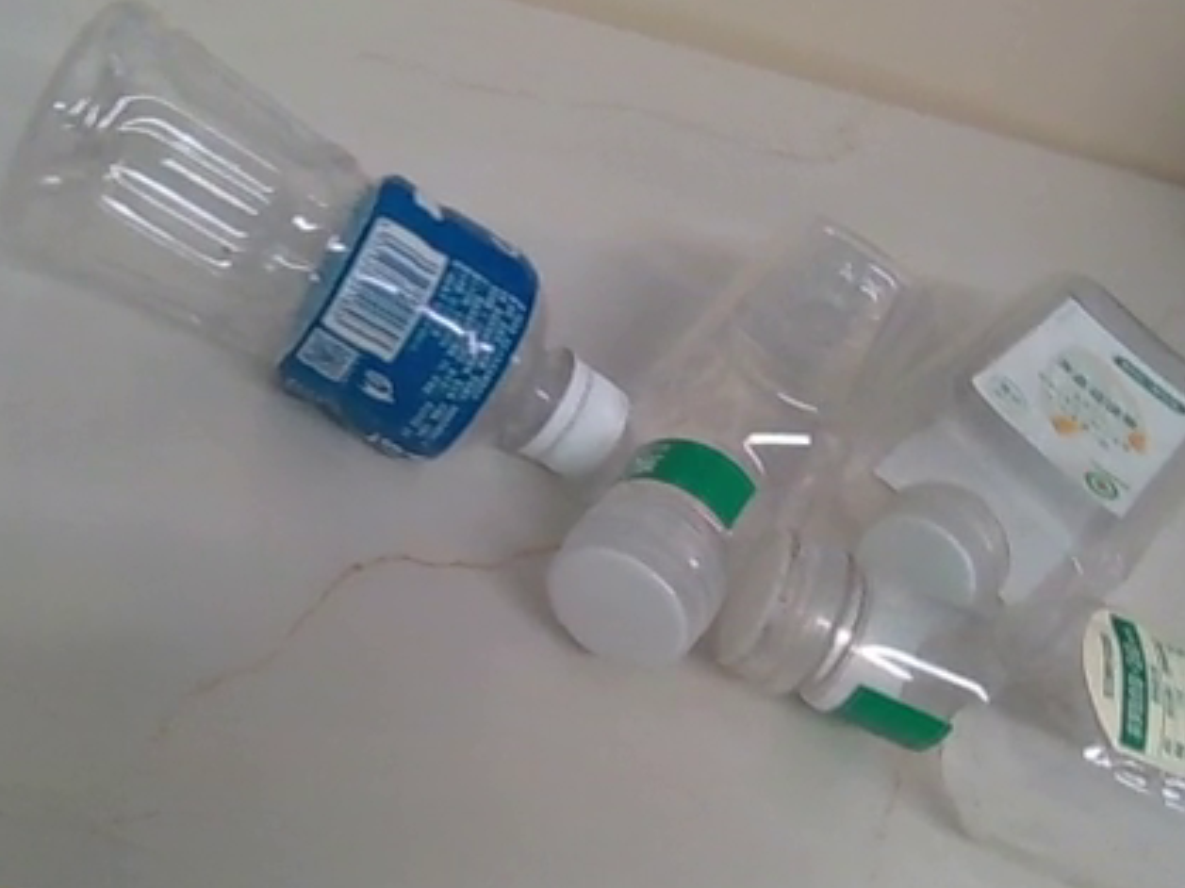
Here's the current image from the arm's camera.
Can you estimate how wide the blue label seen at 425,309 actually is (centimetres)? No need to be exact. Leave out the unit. 5
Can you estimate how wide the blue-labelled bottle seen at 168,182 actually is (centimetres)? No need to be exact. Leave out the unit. 6
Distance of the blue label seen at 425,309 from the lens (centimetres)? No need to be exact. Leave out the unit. 26
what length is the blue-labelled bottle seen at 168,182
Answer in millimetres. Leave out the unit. 157
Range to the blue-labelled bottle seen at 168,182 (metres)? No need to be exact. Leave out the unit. 0.24
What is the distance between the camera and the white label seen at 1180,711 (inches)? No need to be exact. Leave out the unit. 10
